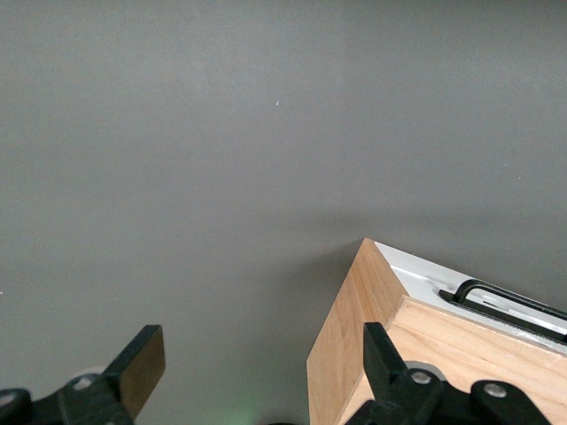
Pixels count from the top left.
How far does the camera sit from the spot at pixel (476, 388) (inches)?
3.9 in.
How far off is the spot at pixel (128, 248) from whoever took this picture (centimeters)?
About 57.9 cm from the camera.
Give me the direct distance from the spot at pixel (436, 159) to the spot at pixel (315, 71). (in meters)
I get 0.229 m.
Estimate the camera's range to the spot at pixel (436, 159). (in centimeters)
The spot at pixel (436, 159) sits about 53.1 cm away.
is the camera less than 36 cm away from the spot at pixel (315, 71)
no
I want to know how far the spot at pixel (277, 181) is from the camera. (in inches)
It's 21.4 in away.
